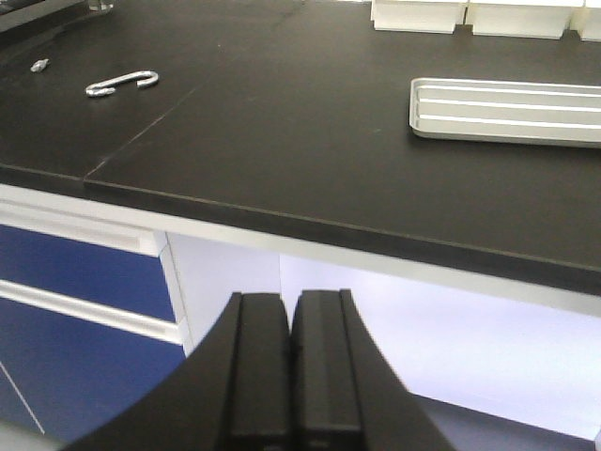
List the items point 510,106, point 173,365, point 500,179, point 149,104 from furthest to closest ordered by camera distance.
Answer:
point 173,365
point 149,104
point 510,106
point 500,179

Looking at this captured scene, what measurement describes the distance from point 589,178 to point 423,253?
0.596 feet

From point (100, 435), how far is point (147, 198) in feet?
1.26

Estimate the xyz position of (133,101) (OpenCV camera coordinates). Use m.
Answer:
(-0.203, -0.136, 0.606)

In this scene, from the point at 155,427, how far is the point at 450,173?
0.41 meters

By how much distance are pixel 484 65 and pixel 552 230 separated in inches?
15.25

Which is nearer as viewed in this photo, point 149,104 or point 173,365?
point 149,104

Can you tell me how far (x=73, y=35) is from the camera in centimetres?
88.4

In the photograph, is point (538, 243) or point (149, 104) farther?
point (149, 104)

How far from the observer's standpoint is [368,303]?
3.251 feet

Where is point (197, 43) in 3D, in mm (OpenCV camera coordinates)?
(-161, -283, 815)

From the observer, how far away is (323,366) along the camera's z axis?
0.09 meters

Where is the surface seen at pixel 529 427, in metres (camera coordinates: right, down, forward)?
(0.489, 0.456, 0.952)

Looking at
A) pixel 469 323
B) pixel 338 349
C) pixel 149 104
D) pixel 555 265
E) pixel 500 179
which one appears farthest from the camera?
pixel 469 323

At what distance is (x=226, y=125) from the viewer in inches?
21.19

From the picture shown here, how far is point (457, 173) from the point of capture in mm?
435

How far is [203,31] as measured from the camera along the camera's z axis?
34.84 inches

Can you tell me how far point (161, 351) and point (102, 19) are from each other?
727mm

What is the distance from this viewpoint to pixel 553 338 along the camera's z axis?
0.84 meters

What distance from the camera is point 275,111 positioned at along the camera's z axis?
0.57 meters

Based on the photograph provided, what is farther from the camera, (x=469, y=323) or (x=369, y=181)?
(x=469, y=323)

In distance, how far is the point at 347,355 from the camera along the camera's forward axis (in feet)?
0.30

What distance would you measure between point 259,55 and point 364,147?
34.1cm
